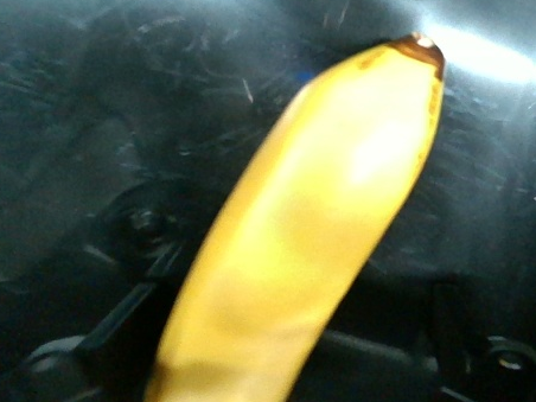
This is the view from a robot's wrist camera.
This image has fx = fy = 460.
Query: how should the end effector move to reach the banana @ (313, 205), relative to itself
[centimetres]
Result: right by 1 centimeter / up by 5 centimeters / back by 6 centimeters
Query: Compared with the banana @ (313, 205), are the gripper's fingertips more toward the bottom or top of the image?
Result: bottom
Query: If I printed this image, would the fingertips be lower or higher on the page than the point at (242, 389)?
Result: higher
